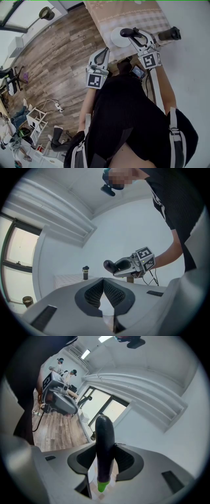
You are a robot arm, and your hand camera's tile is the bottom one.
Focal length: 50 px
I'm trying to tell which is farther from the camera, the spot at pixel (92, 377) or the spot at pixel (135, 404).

I'd go with the spot at pixel (92, 377).

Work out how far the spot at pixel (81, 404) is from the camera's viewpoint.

Depth: 2.02 m.

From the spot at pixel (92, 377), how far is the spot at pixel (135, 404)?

It's about 2.43 m.

